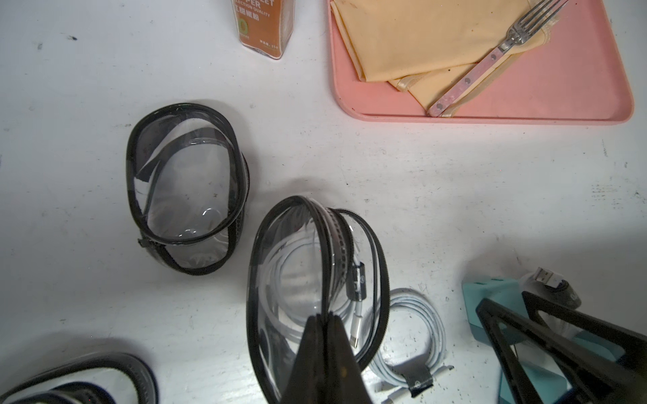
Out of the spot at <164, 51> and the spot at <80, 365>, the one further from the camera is the spot at <164, 51>.
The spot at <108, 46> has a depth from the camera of 8 inches.
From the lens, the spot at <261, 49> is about 8 inches away.
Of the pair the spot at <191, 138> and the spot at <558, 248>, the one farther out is the spot at <558, 248>.
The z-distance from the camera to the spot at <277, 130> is 8 inches.
